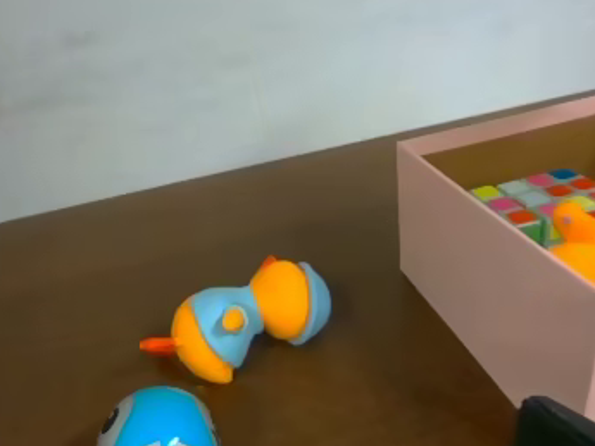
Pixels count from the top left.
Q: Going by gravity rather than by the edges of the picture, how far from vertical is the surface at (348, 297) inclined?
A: 90°
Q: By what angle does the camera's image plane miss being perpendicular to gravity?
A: 60°
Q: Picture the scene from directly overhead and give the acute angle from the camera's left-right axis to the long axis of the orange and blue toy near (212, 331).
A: 22°
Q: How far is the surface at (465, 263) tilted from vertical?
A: 0°
